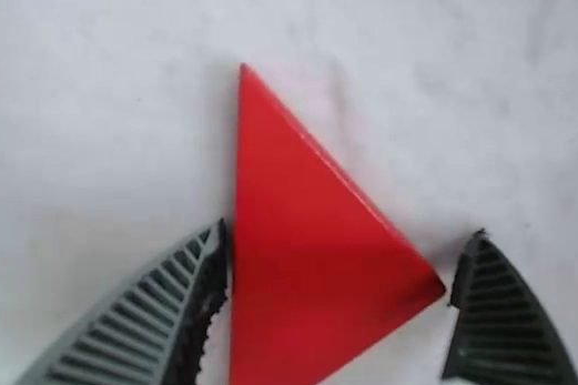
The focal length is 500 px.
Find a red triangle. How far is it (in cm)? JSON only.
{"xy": [330, 279], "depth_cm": 11.3}
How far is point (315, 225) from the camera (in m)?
0.11
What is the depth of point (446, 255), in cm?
11.6
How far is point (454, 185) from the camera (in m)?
0.11
